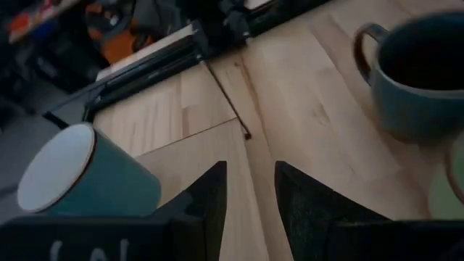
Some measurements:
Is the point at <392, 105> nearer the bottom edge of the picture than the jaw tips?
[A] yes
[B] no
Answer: B
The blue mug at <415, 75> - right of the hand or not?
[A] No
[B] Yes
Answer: B
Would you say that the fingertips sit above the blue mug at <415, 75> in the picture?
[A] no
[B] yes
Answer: A
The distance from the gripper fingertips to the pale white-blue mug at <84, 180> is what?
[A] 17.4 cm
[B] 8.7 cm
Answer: A
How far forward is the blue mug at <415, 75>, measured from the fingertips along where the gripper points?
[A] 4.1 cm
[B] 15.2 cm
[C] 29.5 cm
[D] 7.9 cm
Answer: B
